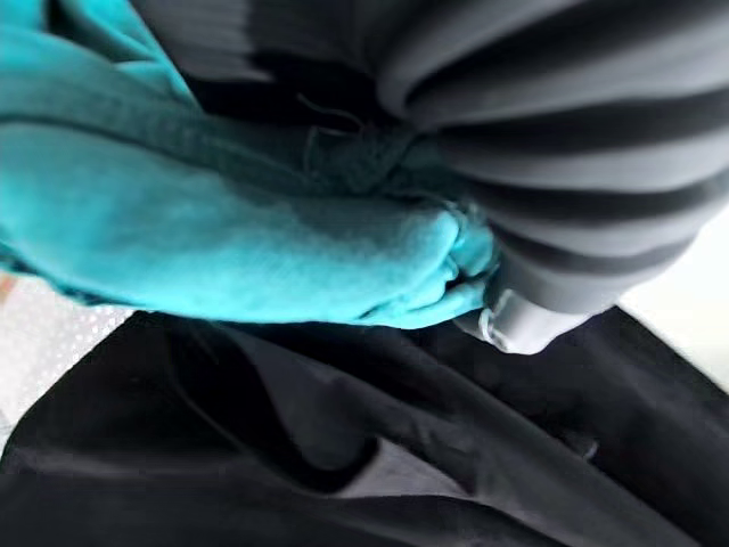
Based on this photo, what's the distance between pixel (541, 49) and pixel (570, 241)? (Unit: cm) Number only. 3.7
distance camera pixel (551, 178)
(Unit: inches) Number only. 2.4
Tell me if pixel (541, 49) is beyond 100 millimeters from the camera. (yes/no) No.
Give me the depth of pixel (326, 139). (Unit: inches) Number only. 3.3
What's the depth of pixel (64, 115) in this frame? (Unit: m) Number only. 0.063
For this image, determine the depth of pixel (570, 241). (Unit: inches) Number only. 2.8
